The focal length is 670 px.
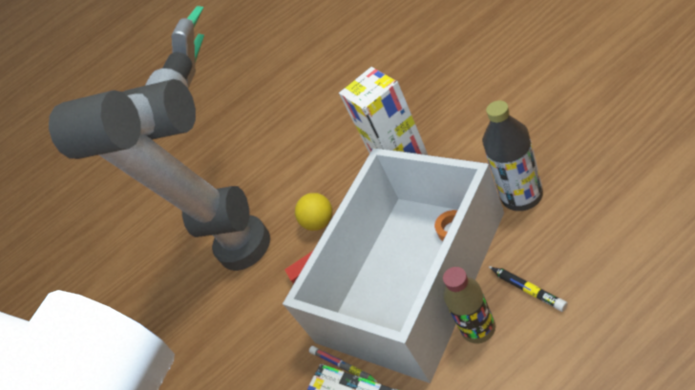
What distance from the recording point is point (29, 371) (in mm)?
431

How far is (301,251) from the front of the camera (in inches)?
45.92

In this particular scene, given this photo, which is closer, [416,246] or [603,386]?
[603,386]

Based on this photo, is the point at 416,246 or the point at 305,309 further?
the point at 416,246

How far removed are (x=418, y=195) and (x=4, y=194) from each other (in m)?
1.101

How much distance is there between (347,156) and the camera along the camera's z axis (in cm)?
127.6

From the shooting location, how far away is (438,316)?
913mm

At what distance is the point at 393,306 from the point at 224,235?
12.73 inches

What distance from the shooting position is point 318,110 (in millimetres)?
1400

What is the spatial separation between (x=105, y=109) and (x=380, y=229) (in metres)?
0.484

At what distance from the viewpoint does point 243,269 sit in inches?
46.58

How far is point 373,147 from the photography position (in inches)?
44.04

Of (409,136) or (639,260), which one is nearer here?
(639,260)

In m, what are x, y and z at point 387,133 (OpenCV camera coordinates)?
(0.064, -0.098, 1.071)

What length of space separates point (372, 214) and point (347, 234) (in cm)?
7.3

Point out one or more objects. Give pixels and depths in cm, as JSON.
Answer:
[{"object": "pen", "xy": [341, 364], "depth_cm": 98.2}, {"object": "marker", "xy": [530, 289], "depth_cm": 94.3}, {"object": "ball", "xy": [313, 212], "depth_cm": 113.5}]

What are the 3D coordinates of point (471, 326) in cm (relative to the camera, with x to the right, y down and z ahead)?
(16.6, 17.7, 90.1)

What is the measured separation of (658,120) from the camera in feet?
3.491
